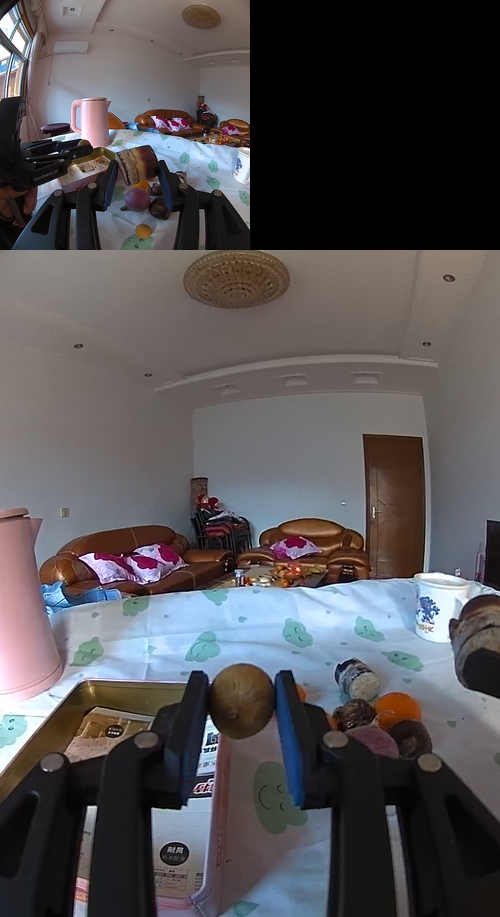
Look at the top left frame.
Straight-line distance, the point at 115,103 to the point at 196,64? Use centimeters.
351.3
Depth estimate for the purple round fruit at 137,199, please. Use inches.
6.9
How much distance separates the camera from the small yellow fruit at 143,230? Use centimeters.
12.3
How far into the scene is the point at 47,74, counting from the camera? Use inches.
80.0
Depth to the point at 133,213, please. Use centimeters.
17.9
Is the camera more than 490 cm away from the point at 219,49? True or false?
False.
